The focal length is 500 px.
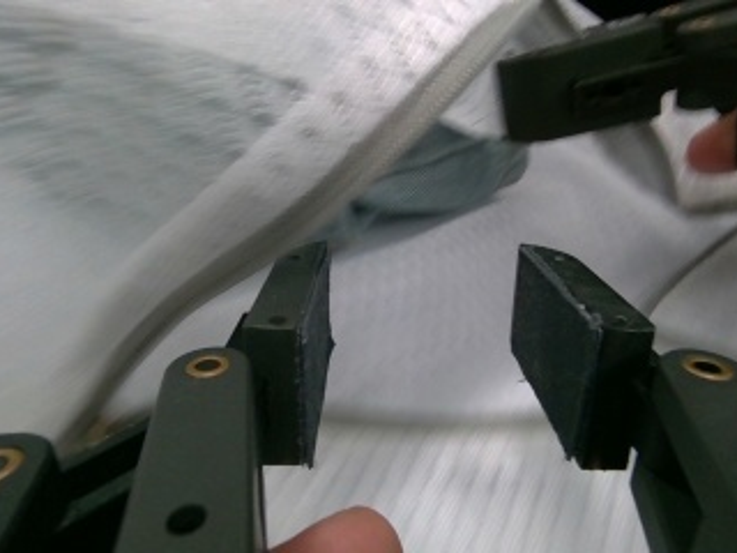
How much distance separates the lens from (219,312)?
0.549 feet

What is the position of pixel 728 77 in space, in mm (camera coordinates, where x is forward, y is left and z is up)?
(117, -85, 47)

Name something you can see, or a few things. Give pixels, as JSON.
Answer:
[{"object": "zipper band", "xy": [346, 173]}]

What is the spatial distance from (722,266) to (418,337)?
15.2 centimetres

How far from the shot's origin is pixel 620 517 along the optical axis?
5.53 inches

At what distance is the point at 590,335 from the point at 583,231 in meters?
0.165

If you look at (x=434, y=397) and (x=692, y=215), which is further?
(x=692, y=215)

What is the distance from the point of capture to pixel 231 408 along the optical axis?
63 mm

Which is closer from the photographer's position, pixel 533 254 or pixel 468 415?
pixel 533 254

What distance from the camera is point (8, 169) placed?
0.620 ft

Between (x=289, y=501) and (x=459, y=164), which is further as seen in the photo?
(x=459, y=164)

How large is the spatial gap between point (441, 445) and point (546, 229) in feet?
0.385

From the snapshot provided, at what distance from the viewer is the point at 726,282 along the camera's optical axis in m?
0.214

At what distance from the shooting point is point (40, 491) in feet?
0.183

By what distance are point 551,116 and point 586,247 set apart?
0.102 metres

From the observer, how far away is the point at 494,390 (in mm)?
163

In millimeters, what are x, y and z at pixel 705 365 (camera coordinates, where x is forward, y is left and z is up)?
(70, -48, -13)

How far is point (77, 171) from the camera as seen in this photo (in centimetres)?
19.4
